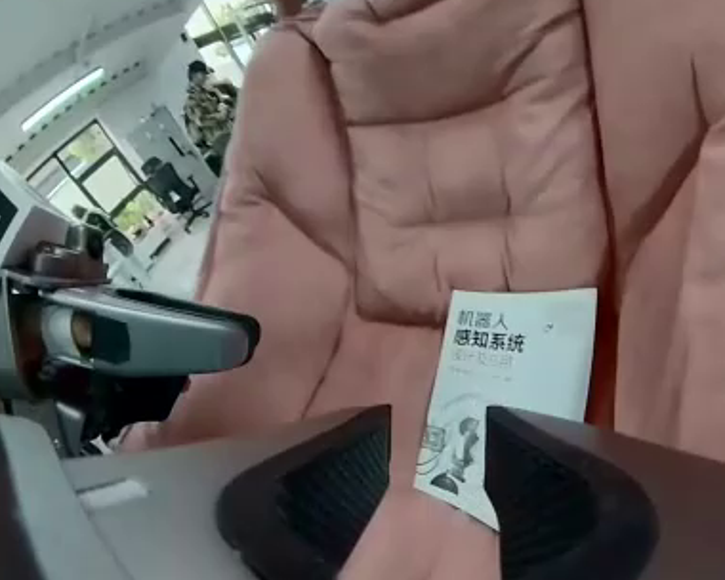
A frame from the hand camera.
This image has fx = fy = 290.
How far is the book near <514, 388> located from pixel <290, 79>, in mm? Reply in plain English. 494 mm or so.
is the book near <514, 388> more distant from the lens than pixel <325, 184>
True or false? false
From the camera's point of view, is pixel <495, 390> or pixel <640, 201> farther away? Reply in plain English. Pixel <495, 390>, it's more distant.
Measure how far pixel <640, 201> and pixel <325, 184> are from each other. I need it in mm. Reply in plain English. I get 372 mm.
Pixel <311, 372> is less than 800 mm from camera, true? True or false? true
I'm wondering how far pixel <453, 33> is from pixel <495, 390>. I need it in mm. Reply in plain English. 402 mm or so.
Pixel <424, 227> to pixel <311, 372>, how far, in mm? Reply in plain English. Roughly 238 mm.
